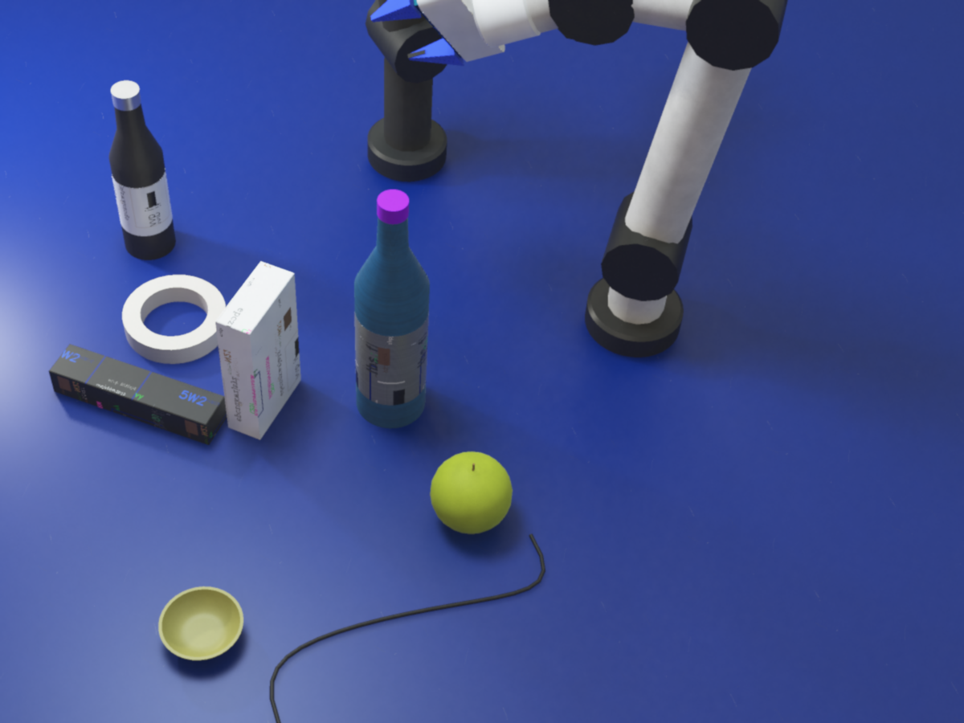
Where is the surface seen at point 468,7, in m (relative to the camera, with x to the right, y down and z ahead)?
(-0.013, -0.345, 1.408)

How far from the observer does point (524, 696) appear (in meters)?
1.366

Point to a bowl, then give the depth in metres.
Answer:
(201, 623), 1.393 metres

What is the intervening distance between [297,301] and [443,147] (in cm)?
29.6

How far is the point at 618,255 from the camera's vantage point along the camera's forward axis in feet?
5.083

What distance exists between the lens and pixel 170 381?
1.546 meters

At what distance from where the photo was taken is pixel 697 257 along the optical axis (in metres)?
1.766

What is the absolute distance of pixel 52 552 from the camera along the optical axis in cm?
144.1

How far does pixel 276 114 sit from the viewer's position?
6.226ft

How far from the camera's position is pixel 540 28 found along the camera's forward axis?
1.421 m

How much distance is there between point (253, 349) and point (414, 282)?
0.175m

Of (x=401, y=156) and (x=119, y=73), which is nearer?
(x=401, y=156)

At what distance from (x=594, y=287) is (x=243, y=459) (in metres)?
0.452

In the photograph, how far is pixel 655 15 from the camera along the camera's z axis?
1.361 metres

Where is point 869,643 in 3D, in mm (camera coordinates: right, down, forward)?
(383, 279, 1424)

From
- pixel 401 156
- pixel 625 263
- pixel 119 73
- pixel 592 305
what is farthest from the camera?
pixel 119 73

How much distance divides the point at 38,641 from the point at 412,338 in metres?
0.466

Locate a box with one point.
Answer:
(259, 349)

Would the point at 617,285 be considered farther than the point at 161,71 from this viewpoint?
No
